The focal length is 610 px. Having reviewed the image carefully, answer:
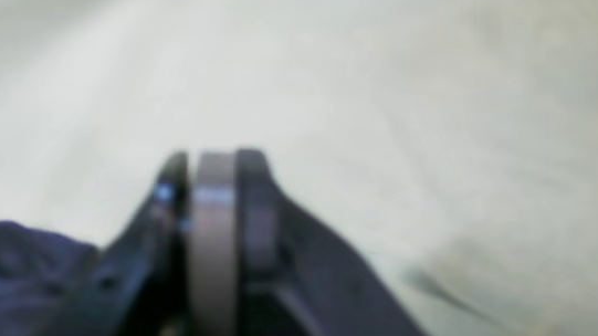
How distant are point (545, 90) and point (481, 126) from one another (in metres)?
0.03

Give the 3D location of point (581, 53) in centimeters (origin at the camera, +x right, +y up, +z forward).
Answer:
(9.5, 3.8, 22.4)

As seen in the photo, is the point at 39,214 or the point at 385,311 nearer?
the point at 385,311

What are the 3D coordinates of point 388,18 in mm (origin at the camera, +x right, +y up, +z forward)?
(31, 53, 232)

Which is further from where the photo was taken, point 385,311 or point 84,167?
point 84,167

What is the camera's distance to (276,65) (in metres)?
0.22

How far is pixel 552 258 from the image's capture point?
0.629 feet

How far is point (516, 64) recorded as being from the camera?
222 mm

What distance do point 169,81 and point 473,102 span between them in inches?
4.17

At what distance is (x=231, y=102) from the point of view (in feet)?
0.71

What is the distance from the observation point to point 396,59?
0.735 feet

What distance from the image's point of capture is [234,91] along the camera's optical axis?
0.719 ft

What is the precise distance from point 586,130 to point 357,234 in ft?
0.27

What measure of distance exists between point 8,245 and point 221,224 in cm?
12.1

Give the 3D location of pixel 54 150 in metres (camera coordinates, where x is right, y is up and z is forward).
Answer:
(-0.087, 0.006, 0.209)

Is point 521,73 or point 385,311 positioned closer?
point 385,311

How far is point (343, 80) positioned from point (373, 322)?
155 mm

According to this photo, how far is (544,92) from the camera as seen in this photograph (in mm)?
218

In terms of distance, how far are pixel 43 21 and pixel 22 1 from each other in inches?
0.58

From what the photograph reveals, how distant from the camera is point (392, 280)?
0.619ft

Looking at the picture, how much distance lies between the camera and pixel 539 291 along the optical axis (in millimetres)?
187
